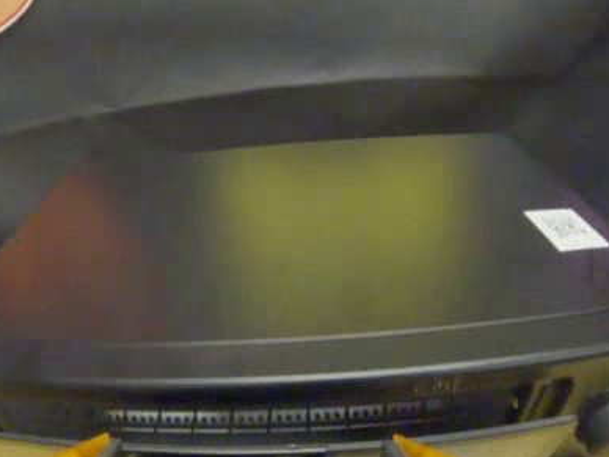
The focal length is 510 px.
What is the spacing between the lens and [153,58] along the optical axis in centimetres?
56.0

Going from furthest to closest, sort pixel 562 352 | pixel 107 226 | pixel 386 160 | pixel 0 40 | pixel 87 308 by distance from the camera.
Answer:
pixel 0 40 > pixel 386 160 > pixel 107 226 > pixel 87 308 > pixel 562 352

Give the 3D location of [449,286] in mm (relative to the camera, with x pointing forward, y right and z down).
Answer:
(181, 54, 24)

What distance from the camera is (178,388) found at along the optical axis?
14.4cm

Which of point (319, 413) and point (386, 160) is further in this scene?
point (386, 160)

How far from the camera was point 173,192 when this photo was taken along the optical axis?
0.274 m

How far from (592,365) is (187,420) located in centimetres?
13.7

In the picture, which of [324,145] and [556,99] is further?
[556,99]

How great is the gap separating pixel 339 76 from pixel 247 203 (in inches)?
15.16

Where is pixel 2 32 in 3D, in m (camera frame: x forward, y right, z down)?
(0.519, -0.379, -0.301)

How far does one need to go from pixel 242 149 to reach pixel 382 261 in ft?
0.548

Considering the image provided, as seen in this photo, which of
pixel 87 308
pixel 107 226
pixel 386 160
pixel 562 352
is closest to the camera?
pixel 562 352

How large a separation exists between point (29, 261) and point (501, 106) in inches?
22.88

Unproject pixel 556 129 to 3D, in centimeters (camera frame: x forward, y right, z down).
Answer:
(61.6, 34.5, -15.8)

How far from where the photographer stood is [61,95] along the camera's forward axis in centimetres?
56.3

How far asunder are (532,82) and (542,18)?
0.104 m

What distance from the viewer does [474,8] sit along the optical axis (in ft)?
1.811

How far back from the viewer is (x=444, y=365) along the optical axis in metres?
0.145

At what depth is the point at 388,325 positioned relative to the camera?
0.534 feet

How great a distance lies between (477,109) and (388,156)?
36.4 cm

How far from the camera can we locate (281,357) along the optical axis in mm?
153

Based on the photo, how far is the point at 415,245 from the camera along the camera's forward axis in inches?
8.17

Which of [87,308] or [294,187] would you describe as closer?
[87,308]
